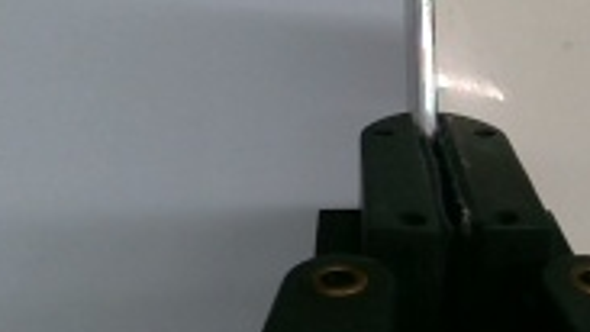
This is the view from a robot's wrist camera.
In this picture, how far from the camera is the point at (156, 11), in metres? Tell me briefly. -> 0.216 m, roughly.
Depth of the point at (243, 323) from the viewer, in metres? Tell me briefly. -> I'd estimate 0.164 m.
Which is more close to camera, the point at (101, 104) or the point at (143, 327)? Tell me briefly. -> The point at (143, 327) sits closer.
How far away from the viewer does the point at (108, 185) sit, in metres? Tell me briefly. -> Roughly 0.179 m from the viewpoint.
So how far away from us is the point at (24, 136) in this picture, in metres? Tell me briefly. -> Estimated at 0.183 m.
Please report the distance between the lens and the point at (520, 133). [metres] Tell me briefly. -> 0.171 m or so.
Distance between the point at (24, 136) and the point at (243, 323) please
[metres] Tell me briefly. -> Approximately 0.073 m.
